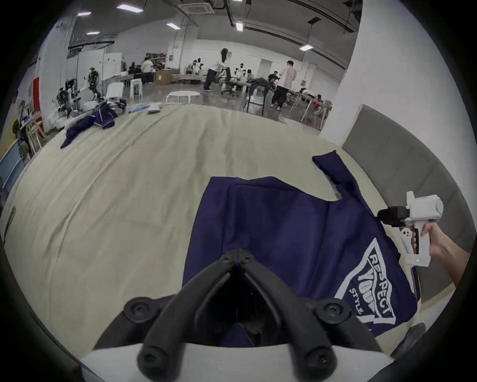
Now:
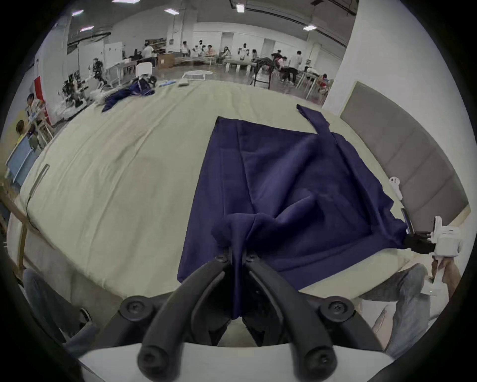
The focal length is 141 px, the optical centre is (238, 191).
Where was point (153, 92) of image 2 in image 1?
[113, 123]
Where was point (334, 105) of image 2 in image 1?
[334, 132]
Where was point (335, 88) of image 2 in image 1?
[335, 113]
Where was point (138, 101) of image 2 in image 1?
[94, 137]
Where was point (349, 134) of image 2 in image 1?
[356, 176]
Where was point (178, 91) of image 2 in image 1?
[139, 123]
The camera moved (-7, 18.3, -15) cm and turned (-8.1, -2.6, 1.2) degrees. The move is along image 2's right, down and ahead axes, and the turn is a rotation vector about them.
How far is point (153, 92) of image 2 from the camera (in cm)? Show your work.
Match in image 1: (113, 123)
Lens distortion: too large to triangulate
Depth by eye ≈ 51.4 cm
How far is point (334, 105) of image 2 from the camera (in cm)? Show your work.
Match in image 1: (334, 132)
Lens distortion: too large to triangulate
Depth by eye ≈ 105.0 cm
